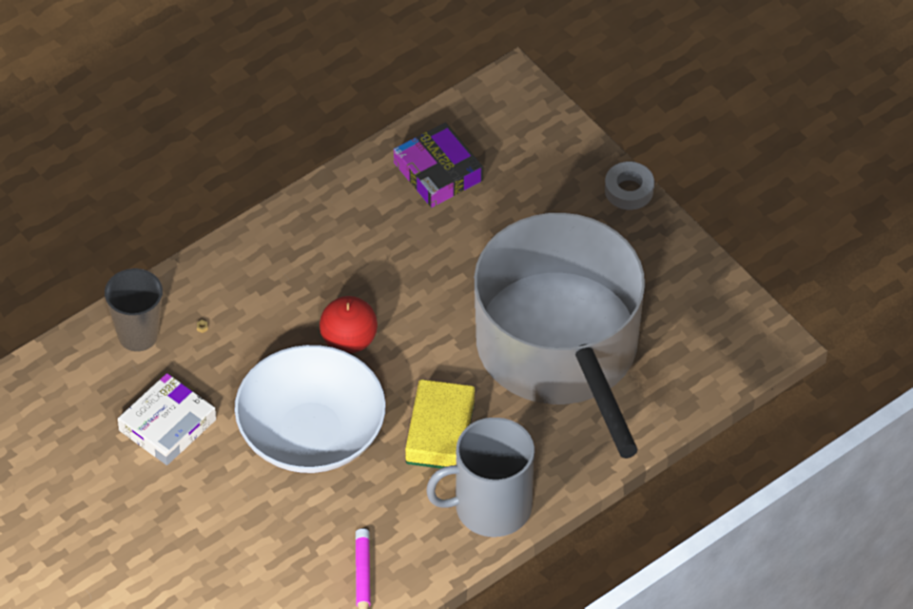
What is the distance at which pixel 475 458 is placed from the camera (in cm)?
466.3

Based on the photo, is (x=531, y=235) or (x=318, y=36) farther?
(x=318, y=36)

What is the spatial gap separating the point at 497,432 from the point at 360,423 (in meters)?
0.19

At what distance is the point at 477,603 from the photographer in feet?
17.44

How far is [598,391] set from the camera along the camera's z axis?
15.155 feet

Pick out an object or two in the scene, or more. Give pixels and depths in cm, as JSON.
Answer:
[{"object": "box", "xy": [166, 419], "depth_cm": 471.6}, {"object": "bowl", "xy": [310, 408], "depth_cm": 475.2}]

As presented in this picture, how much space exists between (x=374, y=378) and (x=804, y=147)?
123.7 centimetres

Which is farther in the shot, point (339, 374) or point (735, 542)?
point (339, 374)

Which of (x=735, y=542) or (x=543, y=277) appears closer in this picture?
(x=735, y=542)

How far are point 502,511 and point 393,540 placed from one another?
136 millimetres

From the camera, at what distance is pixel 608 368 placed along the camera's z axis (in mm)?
4733

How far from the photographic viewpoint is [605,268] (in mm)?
4832

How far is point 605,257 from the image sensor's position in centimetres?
481.6

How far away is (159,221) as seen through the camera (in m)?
5.68

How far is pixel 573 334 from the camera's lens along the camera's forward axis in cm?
481.7

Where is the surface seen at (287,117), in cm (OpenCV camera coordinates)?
(-24.3, -26.9, 579.6)

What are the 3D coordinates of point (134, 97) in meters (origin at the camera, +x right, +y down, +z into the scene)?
(-0.465, -0.299, 5.816)

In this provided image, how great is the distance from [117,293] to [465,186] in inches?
18.24
